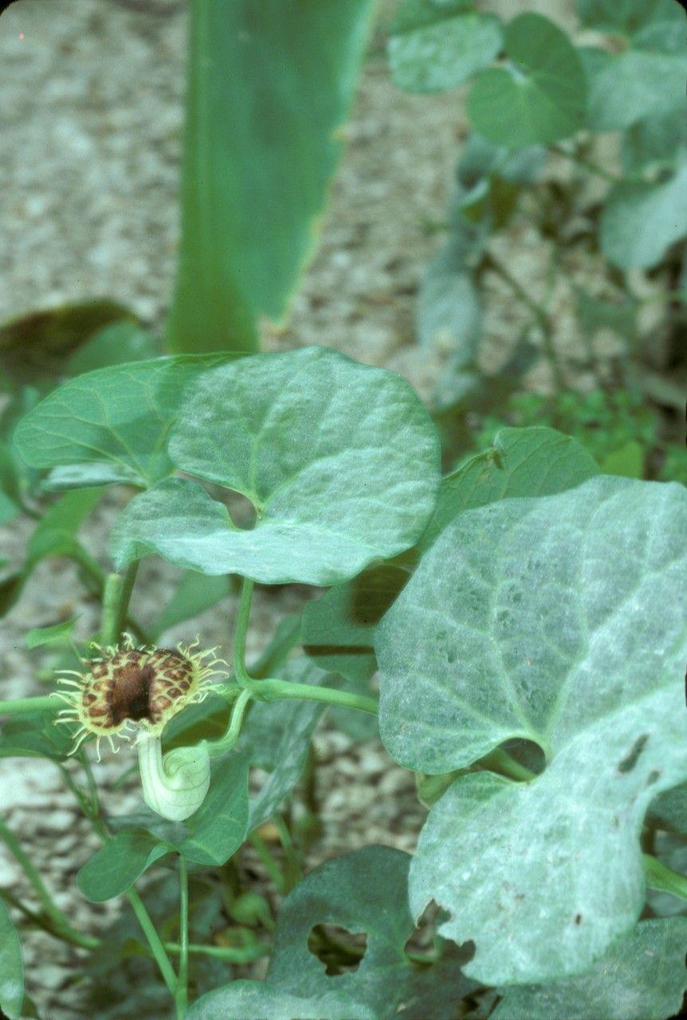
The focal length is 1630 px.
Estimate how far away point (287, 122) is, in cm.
39.7
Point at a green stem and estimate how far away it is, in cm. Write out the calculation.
Position in the image: (138, 909)
Opposite edges: (93, 789), (174, 998)
Span in the image = √((174 - 93)² + (998 - 789)²) = 224 px
Real span ≈ 4.4 cm
Distance from the camera = focal length × real span / span in the image = 1630 × 4.4 / 224 = 32.0 cm
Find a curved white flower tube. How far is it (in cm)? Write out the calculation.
Position in the image: (173, 778)
Opposite edges: (145, 732), (193, 812)
Span in the image = √((193 - 145)² + (812 - 732)²) = 93 px
Real span ≈ 1.6 cm
Distance from the camera = focal length × real span / span in the image = 1630 × 1.6 / 93 = 28.0 cm
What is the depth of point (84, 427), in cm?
32.8
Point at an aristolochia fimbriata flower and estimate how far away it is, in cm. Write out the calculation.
Position in the image: (145, 714)
Opposite edges: (96, 645), (198, 806)
Span in the image = √((198 - 96)² + (806 - 645)²) = 191 px
Real span ≈ 3.4 cm
Distance from the camera = focal length × real span / span in the image = 1630 × 3.4 / 191 = 29.0 cm
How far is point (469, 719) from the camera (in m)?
0.287
